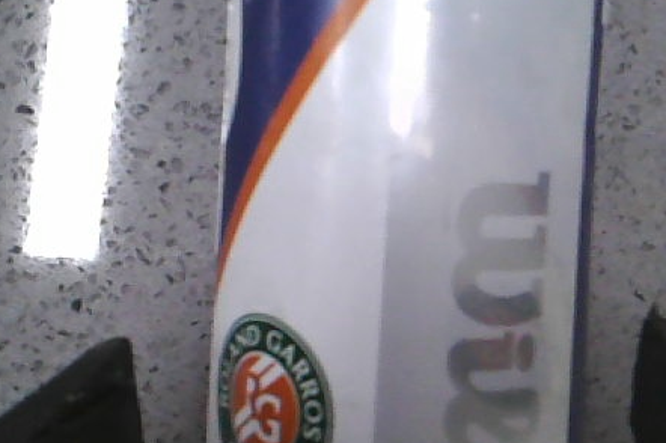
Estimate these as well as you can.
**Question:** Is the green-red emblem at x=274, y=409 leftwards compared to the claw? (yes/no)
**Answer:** Yes

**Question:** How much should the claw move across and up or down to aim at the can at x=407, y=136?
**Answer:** 0.1 inches to the right, then 1.7 inches up

